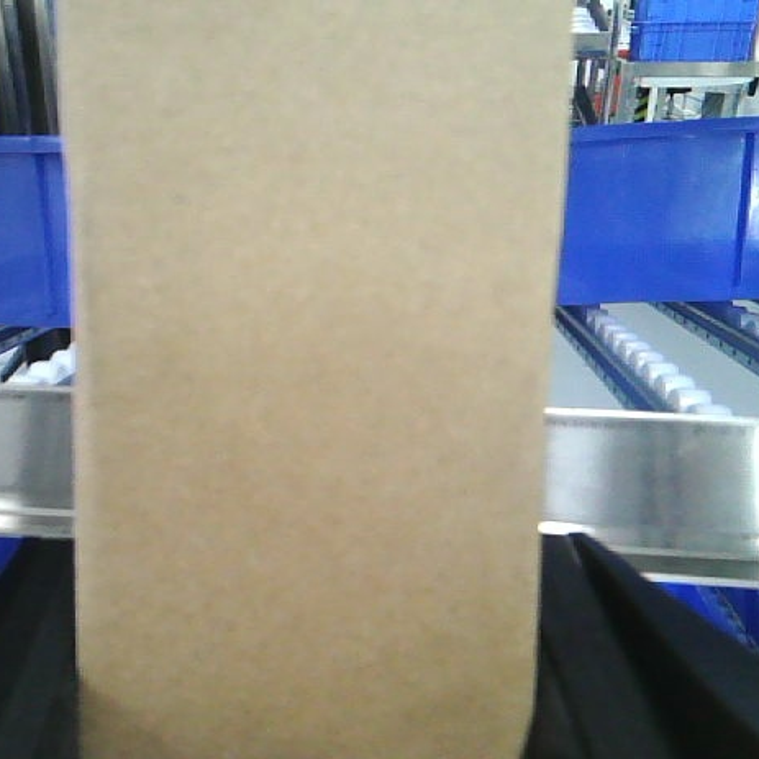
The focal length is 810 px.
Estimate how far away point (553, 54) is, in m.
0.076
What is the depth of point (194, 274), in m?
0.074
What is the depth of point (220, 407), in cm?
7.7
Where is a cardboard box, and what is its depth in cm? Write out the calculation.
Pixel: (310, 377)
Opposite edges: (74, 393), (545, 393)
Size in pixels = 545 - 74 = 471 px
Real size ≈ 4.6 cm
Distance from the camera = focal length * real size / size in pixels = 810 * 4.6 / 471 = 7.9 cm
